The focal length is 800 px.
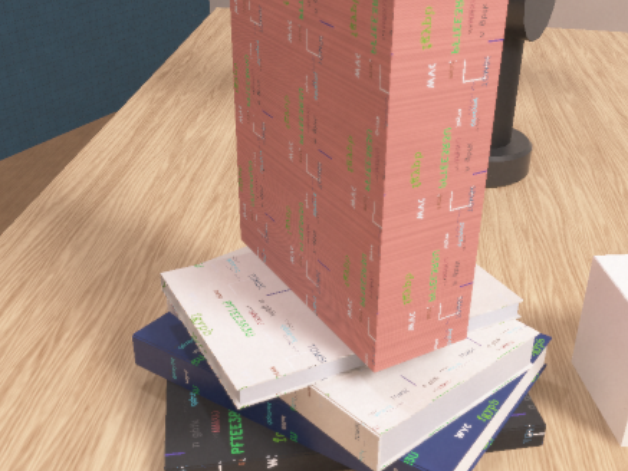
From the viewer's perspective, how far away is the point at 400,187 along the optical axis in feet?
1.21

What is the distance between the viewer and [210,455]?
0.45 meters

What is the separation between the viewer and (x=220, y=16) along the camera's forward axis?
141.6cm

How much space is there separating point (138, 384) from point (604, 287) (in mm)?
308

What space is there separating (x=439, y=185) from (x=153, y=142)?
576mm

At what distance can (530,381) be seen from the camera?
0.50m

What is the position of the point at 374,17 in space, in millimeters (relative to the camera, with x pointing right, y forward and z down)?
(26, 339, -92)

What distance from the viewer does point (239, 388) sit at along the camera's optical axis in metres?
0.41

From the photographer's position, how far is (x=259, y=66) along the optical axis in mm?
452

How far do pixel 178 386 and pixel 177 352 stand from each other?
24 mm

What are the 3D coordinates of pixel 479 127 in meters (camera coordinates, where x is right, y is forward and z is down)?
(0.079, 0.376, -0.052)

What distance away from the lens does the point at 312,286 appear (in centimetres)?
45.7

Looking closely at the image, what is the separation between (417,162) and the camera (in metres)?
0.37

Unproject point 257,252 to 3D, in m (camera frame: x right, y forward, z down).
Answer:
(-0.036, 0.518, 0.011)

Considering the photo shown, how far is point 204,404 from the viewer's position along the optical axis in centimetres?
48.8
